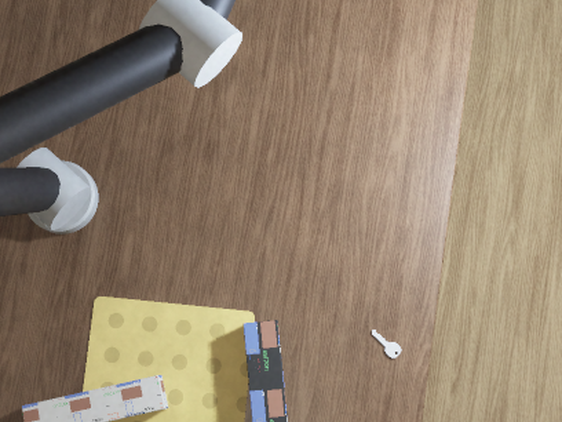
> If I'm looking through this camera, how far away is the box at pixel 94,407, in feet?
approximately 4.8 feet
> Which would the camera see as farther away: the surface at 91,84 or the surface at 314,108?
the surface at 314,108
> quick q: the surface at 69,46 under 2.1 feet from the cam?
no
